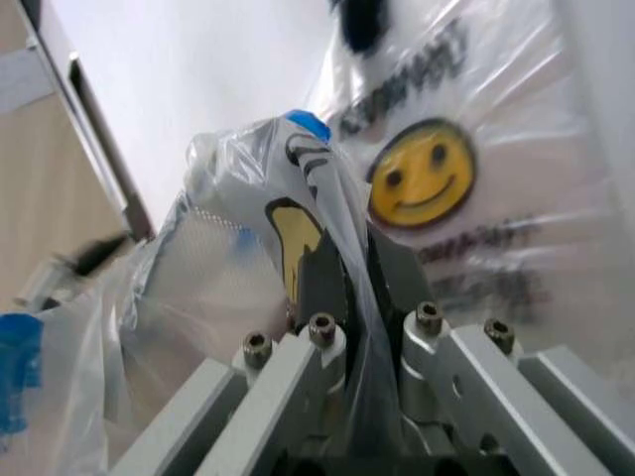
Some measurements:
When pixel (541, 199) and pixel (457, 416) are compared by camera distance, the farther is pixel (541, 199).
The estimated depth of pixel (201, 53) from the camera is 0.564 metres.
Looking through the camera, pixel (348, 89) is about 0.379 metres away.
Pixel (606, 119) and pixel (201, 53) are 0.558 metres apart.
The distance from the camera to pixel (606, 119) is 0.250 metres.
Of pixel (605, 431) and pixel (82, 23), the one farther from the camera is pixel (82, 23).
